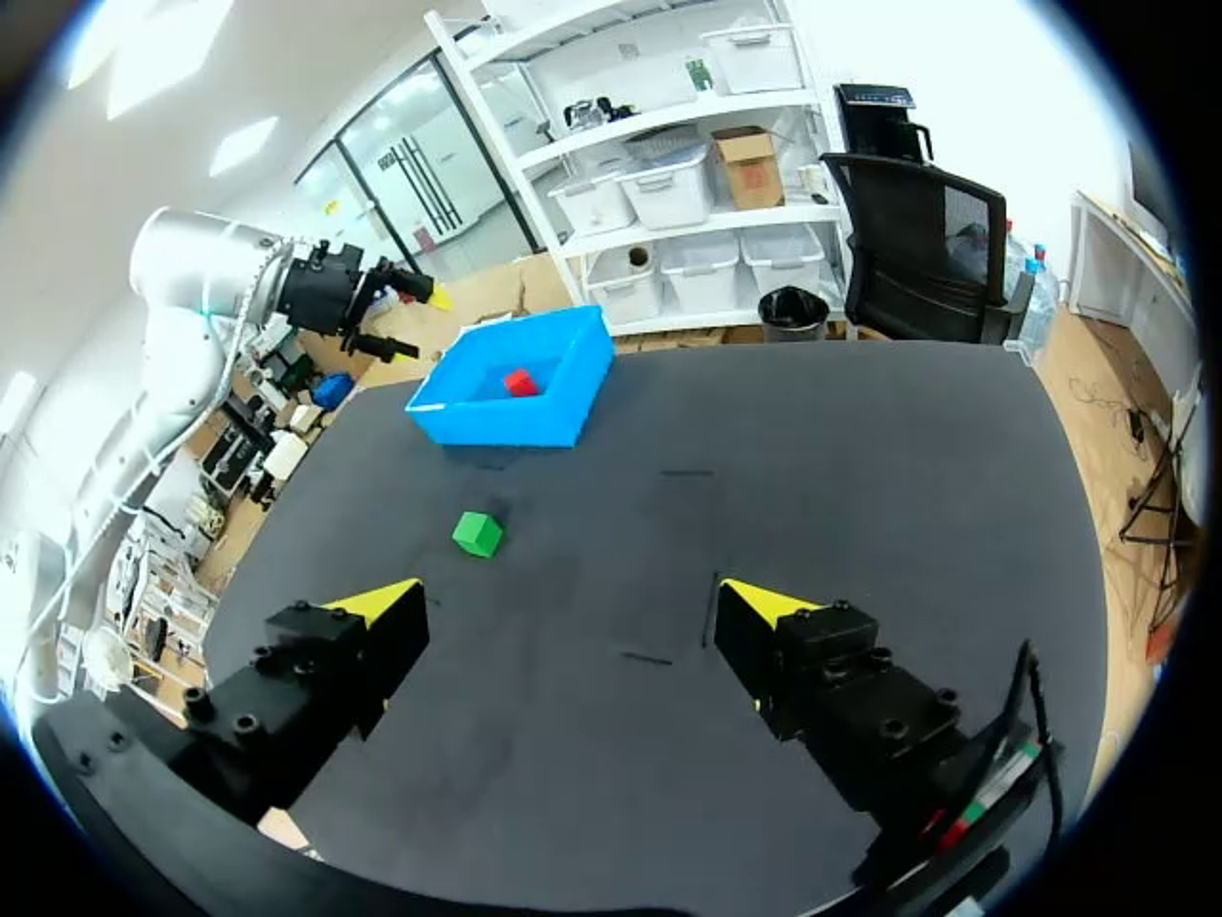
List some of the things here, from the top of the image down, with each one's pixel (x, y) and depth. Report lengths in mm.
- cardboard box: [747, 153], 924 mm
- clear plastic storage box: [674, 190], 1078 mm
- clear plastic storage box: [594, 203], 1297 mm
- white metal shelf: [724, 216], 1150 mm
- clear plastic storage box: [781, 256], 1279 mm
- clear plastic storage box: [701, 270], 1341 mm
- clear plastic storage box: [627, 293], 1530 mm
- black trash can: [787, 314], 1267 mm
- blue plastic bin: [569, 352], 405 mm
- red cube: [520, 384], 484 mm
- green cube: [478, 533], 347 mm

